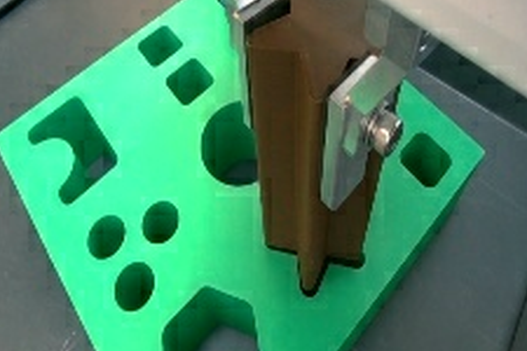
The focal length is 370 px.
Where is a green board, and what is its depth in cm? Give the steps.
Pixel: (120, 169)
Opposite edges: (36, 106), (350, 341)
Size in pixels = sqrt((350 - 36)**2 + (341 - 106)**2) = 392 px
Actual size ~ 24.0 cm
Depth = focal length * actual size / size in pixels = 370 * 24.0 / 392 = 22.7 cm
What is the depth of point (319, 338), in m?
0.188
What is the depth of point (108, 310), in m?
0.194
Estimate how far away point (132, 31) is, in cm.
35.5
